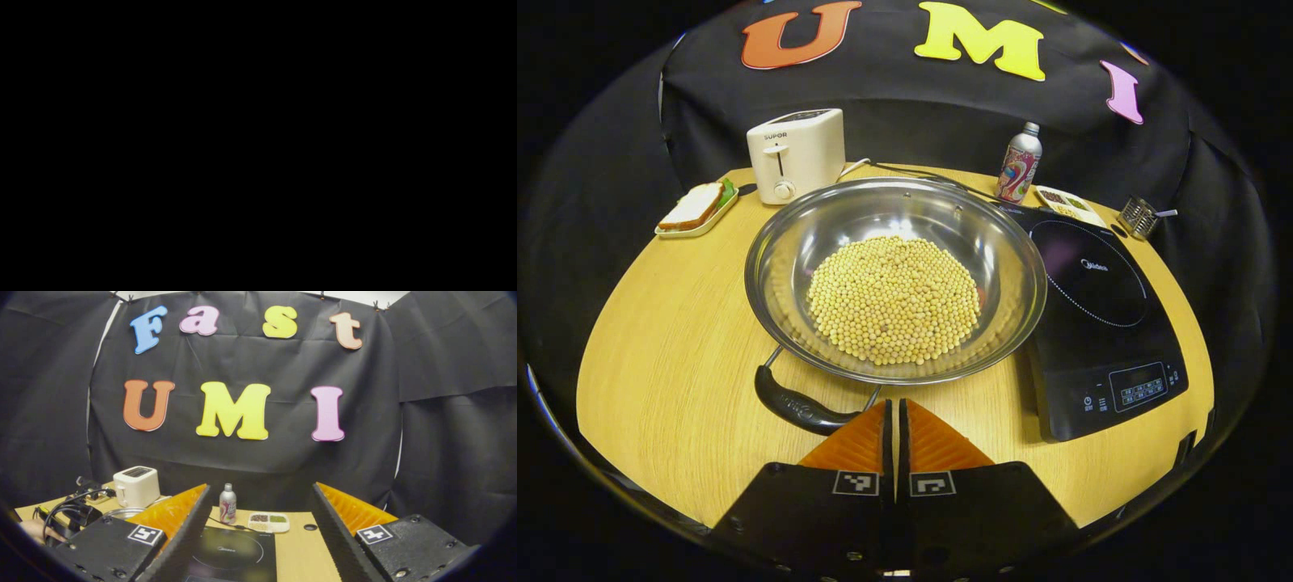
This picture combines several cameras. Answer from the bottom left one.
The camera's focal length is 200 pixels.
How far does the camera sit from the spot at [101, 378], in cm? 90.4
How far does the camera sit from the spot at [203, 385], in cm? 93.9
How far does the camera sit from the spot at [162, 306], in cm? 90.3
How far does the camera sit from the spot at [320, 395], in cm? 90.6
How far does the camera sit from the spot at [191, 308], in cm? 90.8
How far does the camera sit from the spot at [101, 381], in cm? 90.6
